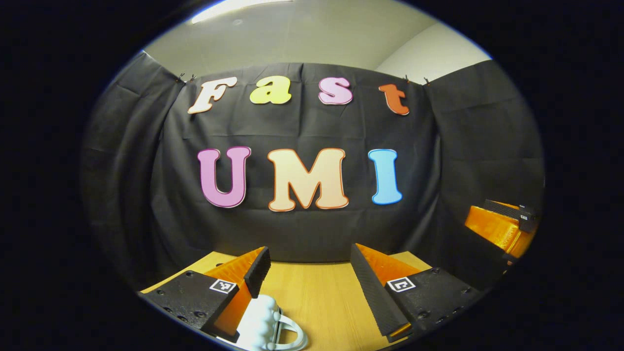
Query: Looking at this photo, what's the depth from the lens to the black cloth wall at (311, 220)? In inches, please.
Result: ~25.6 in
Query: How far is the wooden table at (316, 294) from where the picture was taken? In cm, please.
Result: ~39.4 cm
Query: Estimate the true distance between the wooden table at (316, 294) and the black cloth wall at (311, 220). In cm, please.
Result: ~35.2 cm
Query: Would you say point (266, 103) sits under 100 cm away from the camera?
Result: yes
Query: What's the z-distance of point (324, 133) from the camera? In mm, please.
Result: ~688 mm
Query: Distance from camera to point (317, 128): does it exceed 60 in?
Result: no
